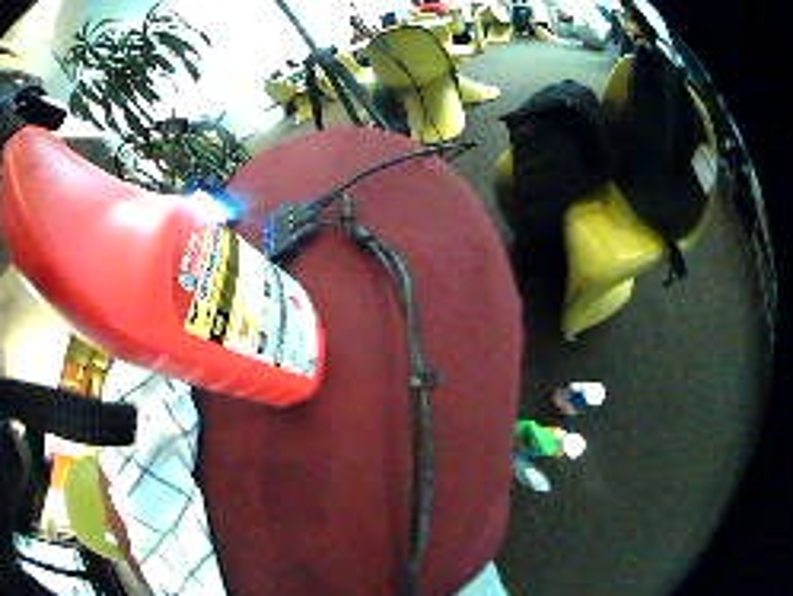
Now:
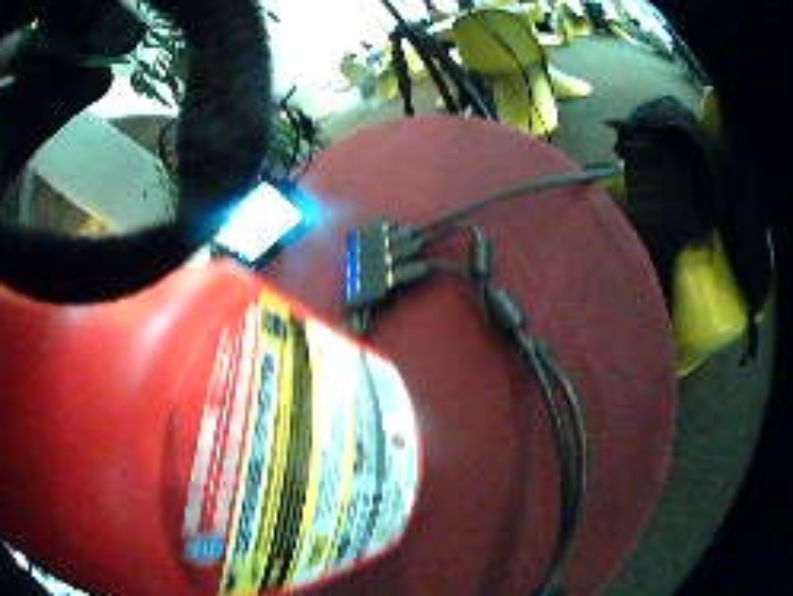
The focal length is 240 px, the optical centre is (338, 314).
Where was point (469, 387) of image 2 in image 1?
[347, 280]
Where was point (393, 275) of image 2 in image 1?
[295, 234]
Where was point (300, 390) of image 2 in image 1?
[233, 253]
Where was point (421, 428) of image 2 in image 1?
[323, 314]
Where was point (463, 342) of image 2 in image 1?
[341, 258]
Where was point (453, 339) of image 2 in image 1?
[335, 259]
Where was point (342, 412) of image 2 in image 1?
[259, 270]
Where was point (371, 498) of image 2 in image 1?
[283, 321]
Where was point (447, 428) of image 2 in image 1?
[338, 308]
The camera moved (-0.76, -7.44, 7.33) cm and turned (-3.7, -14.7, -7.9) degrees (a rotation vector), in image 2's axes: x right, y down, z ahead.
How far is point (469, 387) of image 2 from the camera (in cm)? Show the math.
Same point in image 1: (347, 280)
Lens distortion: too large to triangulate
Estimated depth ≈ 11.5 cm
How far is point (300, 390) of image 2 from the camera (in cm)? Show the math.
Same point in image 1: (233, 253)
Lens distortion: small
Corrected for the turn = (233, 253) rotated by (3.7, 14.7, 7.9) degrees = (309, 232)
Shift in y = 232 − 390 = -158 px
Pixels from centre = 232 − 314 = -82 px
Depth = (focal length × move down − pixels from centre × move ahead) / shift = (240 × (-7.44) − (-82) × 7.33) / (-158) = (-1785.6 − (-601.06)) / (-158) = -1184.54 / (-158) = 7.5 cm
